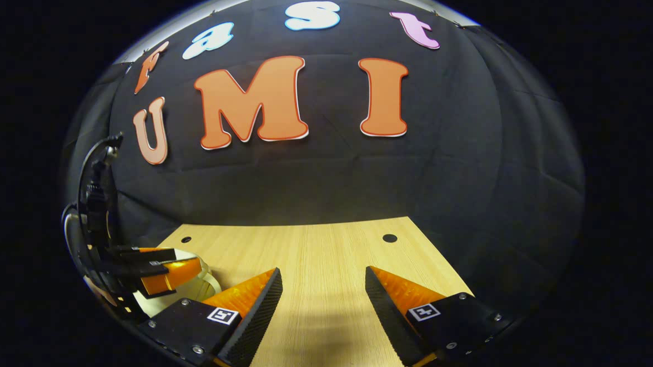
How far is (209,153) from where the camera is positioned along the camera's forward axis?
1.629 feet

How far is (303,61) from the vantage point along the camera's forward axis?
1.314ft

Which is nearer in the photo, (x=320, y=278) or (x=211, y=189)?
(x=320, y=278)

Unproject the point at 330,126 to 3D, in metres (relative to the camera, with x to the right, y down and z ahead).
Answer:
(0.012, -0.193, 0.506)

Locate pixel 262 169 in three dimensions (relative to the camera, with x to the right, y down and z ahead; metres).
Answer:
(-0.206, -0.053, 0.549)

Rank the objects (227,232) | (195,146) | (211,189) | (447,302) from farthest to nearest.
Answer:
(227,232)
(211,189)
(195,146)
(447,302)

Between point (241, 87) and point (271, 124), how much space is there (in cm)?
17.0

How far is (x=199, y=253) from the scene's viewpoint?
1.569 feet

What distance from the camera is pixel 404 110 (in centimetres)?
50.1

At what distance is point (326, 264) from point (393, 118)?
21.71 inches

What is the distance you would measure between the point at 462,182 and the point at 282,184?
694mm

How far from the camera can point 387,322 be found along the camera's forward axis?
0.076 m

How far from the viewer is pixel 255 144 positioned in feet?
1.660

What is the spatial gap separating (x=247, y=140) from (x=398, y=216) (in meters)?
0.660

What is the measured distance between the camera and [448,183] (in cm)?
62.7

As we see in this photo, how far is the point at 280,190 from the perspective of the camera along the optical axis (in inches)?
23.26

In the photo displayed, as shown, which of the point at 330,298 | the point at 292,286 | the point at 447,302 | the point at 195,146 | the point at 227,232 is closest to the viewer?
the point at 447,302

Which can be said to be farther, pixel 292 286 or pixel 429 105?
pixel 429 105

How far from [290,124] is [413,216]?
0.652 metres

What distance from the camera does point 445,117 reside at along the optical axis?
520 millimetres

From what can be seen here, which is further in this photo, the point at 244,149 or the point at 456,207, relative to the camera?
the point at 456,207

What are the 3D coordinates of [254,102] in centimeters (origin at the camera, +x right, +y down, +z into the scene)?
(-20.6, -27.1, 44.1)

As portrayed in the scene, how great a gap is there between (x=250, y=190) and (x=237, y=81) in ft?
1.376
